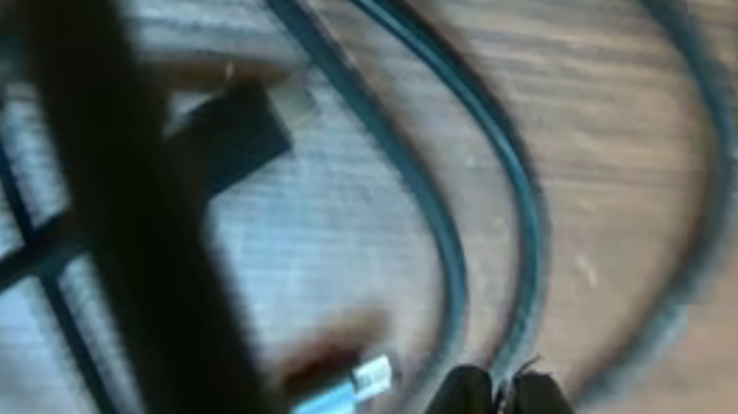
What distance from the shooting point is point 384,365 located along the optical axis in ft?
0.581

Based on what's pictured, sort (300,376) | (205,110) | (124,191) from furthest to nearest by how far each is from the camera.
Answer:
1. (300,376)
2. (205,110)
3. (124,191)

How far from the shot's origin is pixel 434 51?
140mm

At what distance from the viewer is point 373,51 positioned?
138 mm

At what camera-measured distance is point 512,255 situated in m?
0.167

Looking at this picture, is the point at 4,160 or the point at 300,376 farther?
the point at 300,376

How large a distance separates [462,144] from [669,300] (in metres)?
0.063

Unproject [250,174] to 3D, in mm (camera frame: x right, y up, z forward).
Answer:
(-17, 5, 142)

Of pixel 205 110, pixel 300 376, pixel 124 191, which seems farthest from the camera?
pixel 300 376

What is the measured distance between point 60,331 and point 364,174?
0.055 m

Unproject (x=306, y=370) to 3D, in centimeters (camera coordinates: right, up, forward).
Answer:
(-1.1, -2.9, 17.4)

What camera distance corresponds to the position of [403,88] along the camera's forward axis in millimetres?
143

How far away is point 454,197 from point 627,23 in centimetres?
4.2

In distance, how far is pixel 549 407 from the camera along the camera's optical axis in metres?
0.083

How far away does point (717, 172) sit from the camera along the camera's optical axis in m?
0.164

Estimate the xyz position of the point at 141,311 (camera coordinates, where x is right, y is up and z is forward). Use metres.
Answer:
(-0.015, -0.007, 0.066)

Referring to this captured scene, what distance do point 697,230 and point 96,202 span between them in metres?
0.132

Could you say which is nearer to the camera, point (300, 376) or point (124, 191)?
point (124, 191)

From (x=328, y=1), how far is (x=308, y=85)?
0.014 m

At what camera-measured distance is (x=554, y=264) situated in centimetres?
17.0

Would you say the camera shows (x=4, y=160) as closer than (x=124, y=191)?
No

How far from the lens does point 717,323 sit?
0.189m
